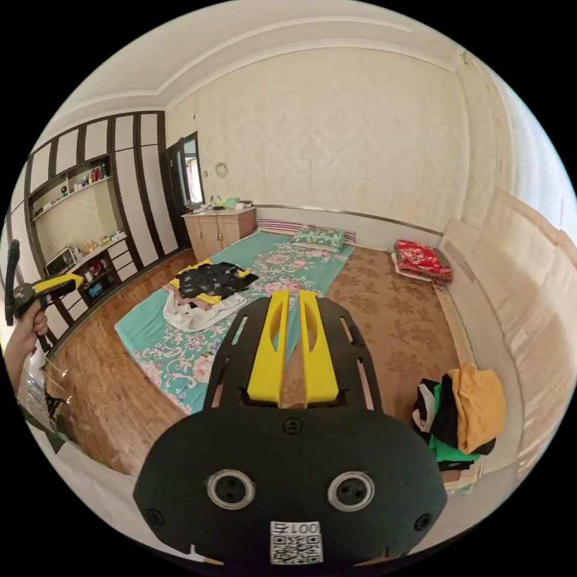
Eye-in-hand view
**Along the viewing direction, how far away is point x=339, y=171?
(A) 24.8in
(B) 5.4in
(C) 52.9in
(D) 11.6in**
(C)

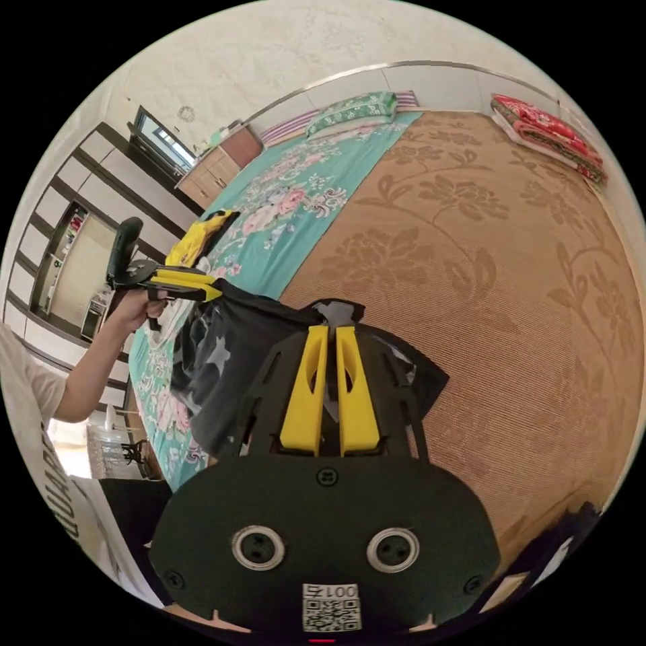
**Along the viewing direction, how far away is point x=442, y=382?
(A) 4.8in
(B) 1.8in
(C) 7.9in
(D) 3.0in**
(C)

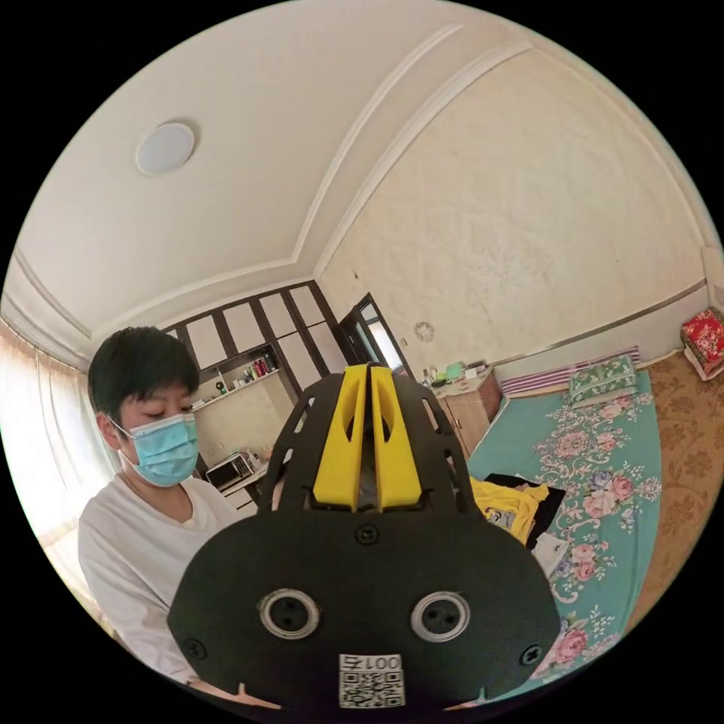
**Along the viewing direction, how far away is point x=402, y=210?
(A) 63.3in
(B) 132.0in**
(A)

